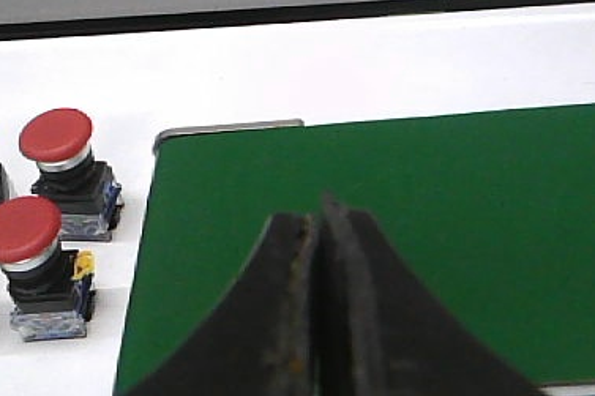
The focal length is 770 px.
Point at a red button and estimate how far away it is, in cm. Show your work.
Position in the image: (56, 134)
Edge pixels: (19, 135), (89, 135)
Span in the image = 89 − 19 = 70 px
Actual span ≈ 3.7 cm
Depth = focal length × actual span / span in the image = 770 × 3.7 / 70 = 40.7 cm
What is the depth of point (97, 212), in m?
0.428
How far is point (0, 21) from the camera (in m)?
0.606
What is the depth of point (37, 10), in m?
0.598
